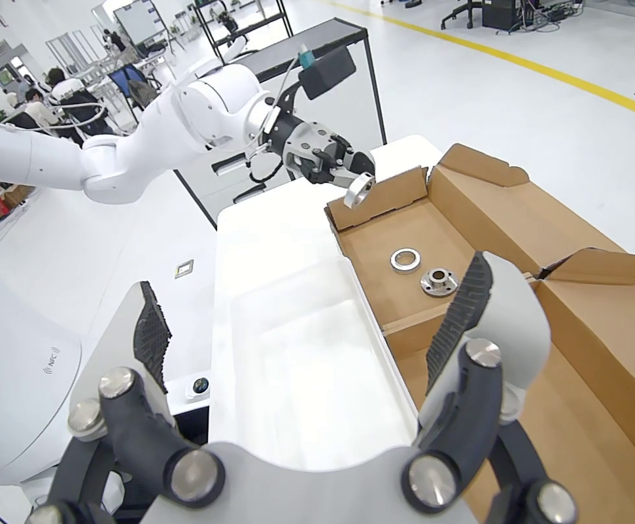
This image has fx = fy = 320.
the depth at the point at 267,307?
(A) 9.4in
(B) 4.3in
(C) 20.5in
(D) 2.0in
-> C
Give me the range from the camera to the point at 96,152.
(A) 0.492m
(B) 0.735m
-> A
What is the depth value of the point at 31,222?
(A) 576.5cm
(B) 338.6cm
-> B
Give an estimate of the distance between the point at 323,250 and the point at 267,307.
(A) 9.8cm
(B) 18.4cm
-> B
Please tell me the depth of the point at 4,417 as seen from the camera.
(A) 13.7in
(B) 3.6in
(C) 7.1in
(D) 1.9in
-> A
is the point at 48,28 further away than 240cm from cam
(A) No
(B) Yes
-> B
